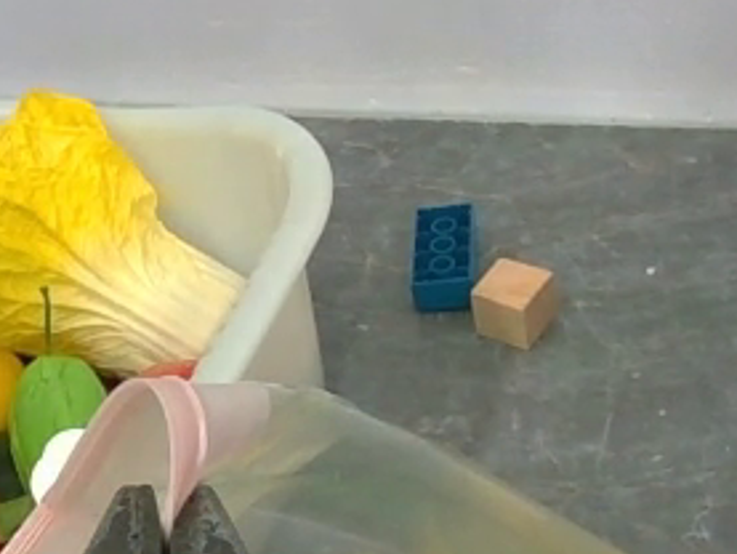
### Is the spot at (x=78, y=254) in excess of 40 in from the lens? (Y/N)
N

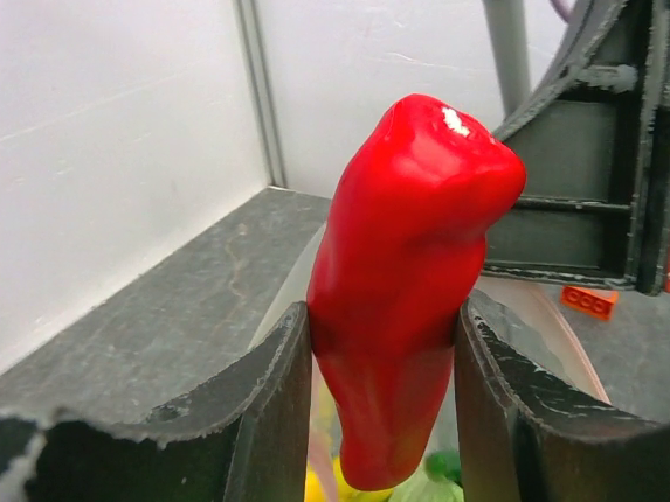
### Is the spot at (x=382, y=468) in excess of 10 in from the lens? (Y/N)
N

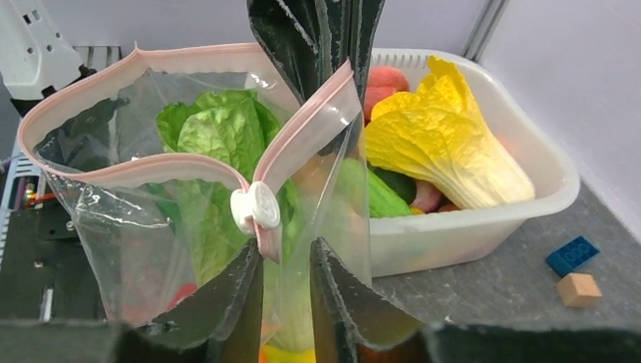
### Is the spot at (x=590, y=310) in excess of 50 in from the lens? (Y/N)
N

